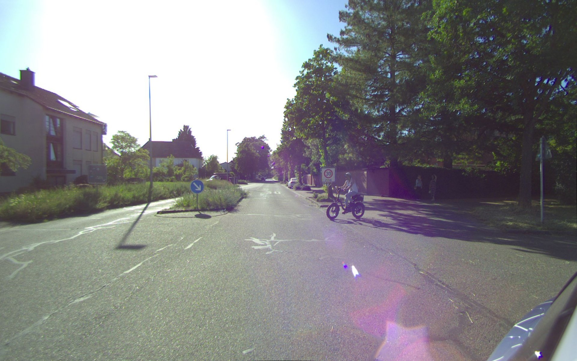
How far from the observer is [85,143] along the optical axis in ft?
90.3

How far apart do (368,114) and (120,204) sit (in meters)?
14.0

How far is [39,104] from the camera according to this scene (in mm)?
22164

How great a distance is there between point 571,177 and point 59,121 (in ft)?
115

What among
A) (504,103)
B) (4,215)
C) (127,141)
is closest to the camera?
(4,215)

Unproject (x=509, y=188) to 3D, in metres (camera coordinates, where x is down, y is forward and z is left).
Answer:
(0.90, 25.08, -18.92)

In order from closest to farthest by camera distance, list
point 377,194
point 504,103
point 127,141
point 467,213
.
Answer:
point 467,213
point 504,103
point 377,194
point 127,141

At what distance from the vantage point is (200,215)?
11.0 m

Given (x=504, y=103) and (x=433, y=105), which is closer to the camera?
(x=433, y=105)

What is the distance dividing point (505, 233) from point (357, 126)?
11458 millimetres

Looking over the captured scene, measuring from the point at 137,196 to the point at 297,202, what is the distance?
9403 mm

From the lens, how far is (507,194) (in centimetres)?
2303

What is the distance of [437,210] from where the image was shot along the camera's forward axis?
1346 cm

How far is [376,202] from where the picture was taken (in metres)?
16.4

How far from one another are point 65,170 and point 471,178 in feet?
105

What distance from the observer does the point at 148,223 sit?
370 inches

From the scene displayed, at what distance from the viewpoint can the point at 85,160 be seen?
27.4m

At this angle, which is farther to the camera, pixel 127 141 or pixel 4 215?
pixel 127 141

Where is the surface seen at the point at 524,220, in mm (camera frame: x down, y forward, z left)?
(1325, 9369, -7529)

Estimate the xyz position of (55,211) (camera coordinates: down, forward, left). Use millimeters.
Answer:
(1253, 11370, 8727)

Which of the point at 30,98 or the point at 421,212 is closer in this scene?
the point at 421,212

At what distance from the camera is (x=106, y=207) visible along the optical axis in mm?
14687

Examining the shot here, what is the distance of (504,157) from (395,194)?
41.5ft
